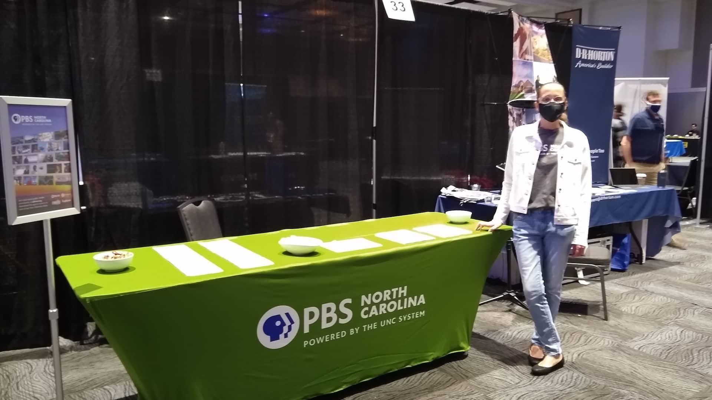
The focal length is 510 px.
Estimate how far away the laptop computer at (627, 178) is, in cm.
491.0
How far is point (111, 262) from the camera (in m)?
1.841
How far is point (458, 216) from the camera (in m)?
2.814
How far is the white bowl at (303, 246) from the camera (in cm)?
213.1
